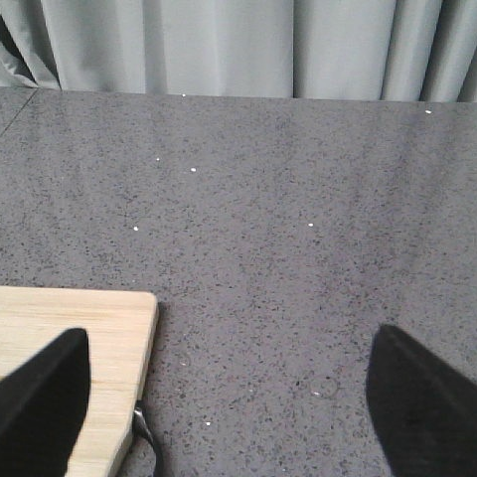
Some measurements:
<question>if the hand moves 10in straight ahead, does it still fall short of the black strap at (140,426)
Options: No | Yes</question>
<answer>No</answer>
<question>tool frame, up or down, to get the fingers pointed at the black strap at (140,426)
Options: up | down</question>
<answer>down</answer>
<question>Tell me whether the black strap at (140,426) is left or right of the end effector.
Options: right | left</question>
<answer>left</answer>
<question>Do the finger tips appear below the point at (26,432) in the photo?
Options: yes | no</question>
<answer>no</answer>
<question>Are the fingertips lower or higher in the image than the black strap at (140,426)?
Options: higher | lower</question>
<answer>higher</answer>
